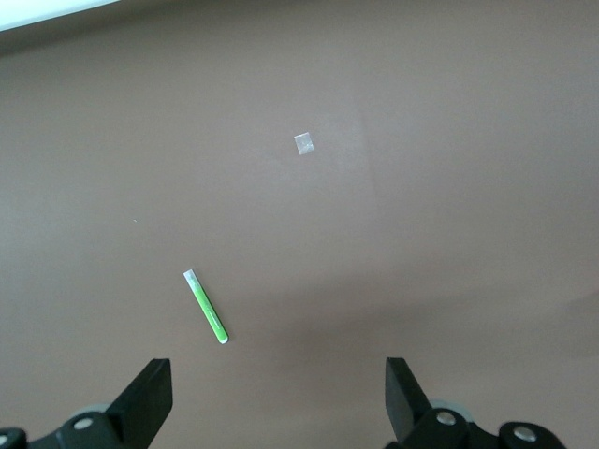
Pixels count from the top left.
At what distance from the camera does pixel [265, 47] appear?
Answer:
approx. 55.4cm
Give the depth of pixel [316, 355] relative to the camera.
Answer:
approx. 58.6cm
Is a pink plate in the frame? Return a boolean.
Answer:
false
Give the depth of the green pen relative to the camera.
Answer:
approx. 58.4cm
